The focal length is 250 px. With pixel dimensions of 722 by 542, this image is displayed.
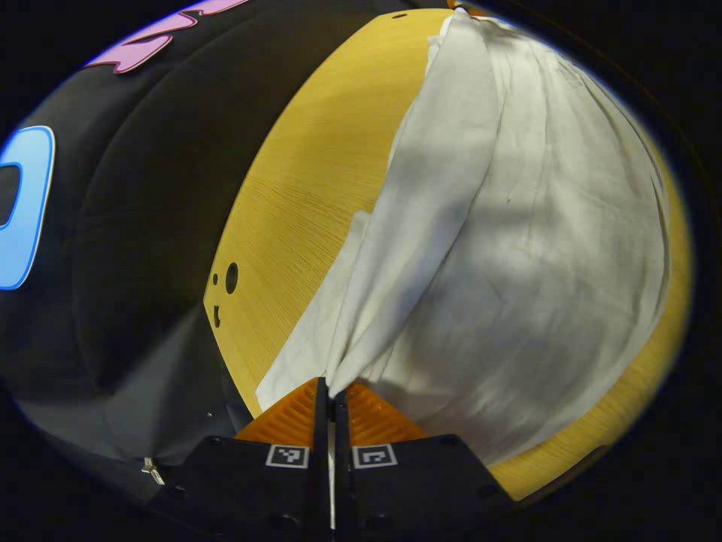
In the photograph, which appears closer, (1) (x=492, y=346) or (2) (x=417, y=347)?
(1) (x=492, y=346)

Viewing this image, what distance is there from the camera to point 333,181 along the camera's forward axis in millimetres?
239

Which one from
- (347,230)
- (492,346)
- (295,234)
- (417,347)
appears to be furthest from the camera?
(295,234)

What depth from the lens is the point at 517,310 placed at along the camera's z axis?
106 mm

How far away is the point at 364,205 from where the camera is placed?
0.204m

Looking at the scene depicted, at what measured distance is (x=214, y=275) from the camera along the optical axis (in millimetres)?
455

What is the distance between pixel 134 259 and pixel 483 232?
522 mm

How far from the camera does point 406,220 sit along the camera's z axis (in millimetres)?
150

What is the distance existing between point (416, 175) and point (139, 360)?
0.655 metres

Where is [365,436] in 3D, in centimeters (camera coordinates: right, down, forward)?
(0.4, 7.6, 7.6)

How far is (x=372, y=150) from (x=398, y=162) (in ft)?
0.220

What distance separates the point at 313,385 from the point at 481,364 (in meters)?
0.096

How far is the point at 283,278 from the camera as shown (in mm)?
265

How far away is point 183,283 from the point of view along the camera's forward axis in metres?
0.432

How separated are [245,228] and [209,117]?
0.265m

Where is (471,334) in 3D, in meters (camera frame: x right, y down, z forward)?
(0.061, 0.039, 0.118)

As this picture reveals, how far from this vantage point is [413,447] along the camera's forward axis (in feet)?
0.199

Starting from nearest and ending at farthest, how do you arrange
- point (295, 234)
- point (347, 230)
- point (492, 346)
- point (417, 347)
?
point (492, 346) → point (417, 347) → point (347, 230) → point (295, 234)

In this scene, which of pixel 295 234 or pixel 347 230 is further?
pixel 295 234

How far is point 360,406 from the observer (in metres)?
0.103

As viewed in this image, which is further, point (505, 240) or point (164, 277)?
point (164, 277)

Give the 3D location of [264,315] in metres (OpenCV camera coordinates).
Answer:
(-0.121, 0.063, 0.281)
